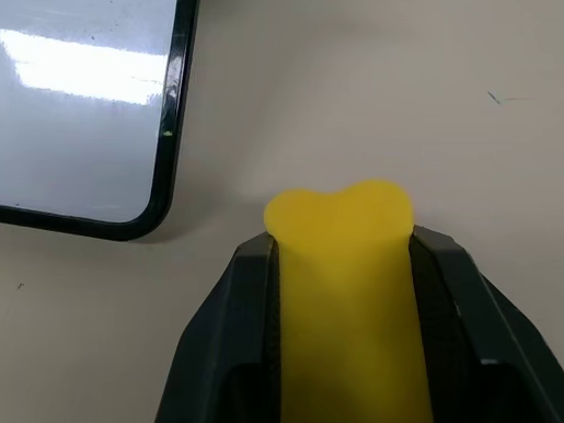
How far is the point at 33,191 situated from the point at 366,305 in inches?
3.26

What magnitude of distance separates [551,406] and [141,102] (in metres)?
0.097

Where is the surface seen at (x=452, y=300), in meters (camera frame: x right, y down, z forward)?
(0.027, 0.014, 0.066)

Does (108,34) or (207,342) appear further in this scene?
(108,34)

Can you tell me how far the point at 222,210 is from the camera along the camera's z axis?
11.3 cm

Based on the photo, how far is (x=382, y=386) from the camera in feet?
0.266

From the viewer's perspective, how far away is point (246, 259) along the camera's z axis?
7.9cm

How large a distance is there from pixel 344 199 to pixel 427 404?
4.3cm

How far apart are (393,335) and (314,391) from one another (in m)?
0.018

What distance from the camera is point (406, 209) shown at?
93 mm

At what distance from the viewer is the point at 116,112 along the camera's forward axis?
10.2cm

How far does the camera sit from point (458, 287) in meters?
0.068

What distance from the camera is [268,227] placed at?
0.093 meters

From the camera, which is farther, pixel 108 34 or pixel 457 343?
pixel 108 34

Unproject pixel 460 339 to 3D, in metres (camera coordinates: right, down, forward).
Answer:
(0.027, 0.019, 0.064)

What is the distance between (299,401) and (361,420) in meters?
0.012

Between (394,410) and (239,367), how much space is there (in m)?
0.035

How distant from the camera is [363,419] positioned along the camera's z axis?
79 mm

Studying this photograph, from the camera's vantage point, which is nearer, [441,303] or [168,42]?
[441,303]

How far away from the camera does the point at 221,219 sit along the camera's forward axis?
0.370 feet

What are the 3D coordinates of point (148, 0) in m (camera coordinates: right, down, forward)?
(-0.031, -0.049, 0.099)
